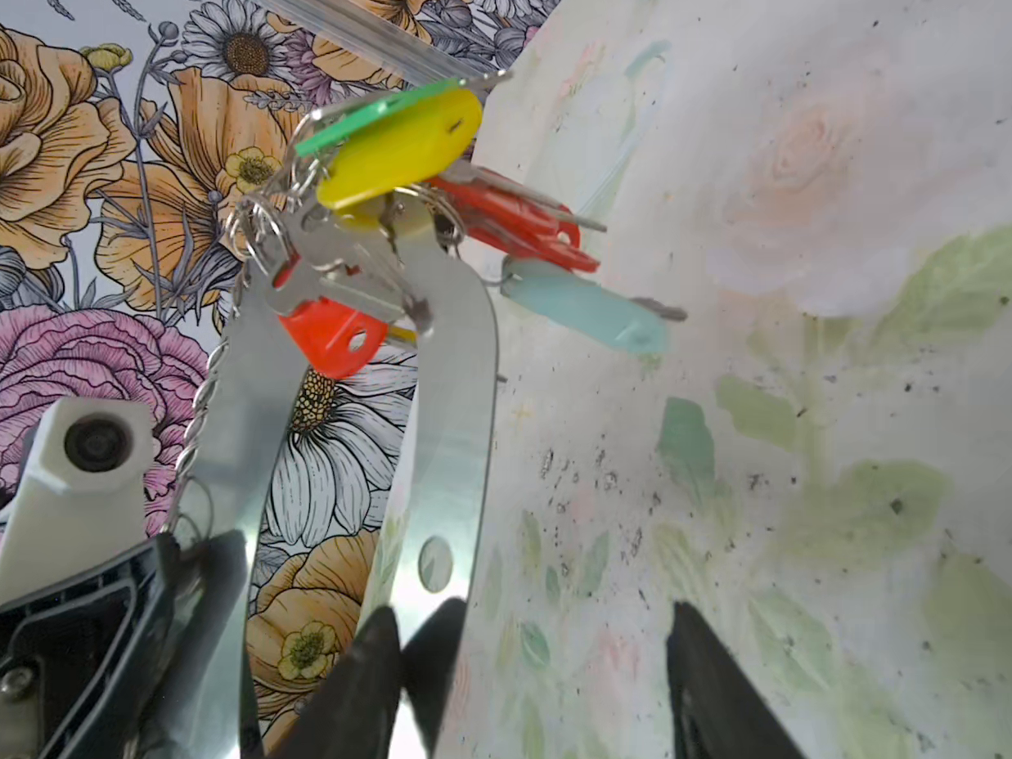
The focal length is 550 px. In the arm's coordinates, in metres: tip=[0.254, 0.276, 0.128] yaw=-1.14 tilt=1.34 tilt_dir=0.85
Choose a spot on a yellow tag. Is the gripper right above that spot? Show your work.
Yellow tag: at (420, 138)
Spot straight below the gripper: (526, 637)
Gap right in the picture ≈ 0.012 m (measured parallel to the ground, though from here the point appears left of the landing spot)
Gap up in the picture ≈ 0.090 m
Picture right, in the arm's axes = (cos(yaw), sin(yaw)) = (cos(-1.14), sin(-1.14)) = (0.418, -0.909)
Picture up, in the arm's axes = (-sin(yaw), cos(yaw)) = (0.909, 0.418)
Move = gap right × picture right + gap up × picture up = 0.012 × (0.418, -0.909) + 0.090 × (0.909, 0.418) = (0.087, 0.027) m
New position = tip + move = (0.254, 0.276) + (0.087, 0.027) = (0.341, 0.303) m
Length of the move = √(0.087² + 0.027²) = 0.091 m
Lined up (within 0.02 m)? 0.091 ≥ 0.02, so no
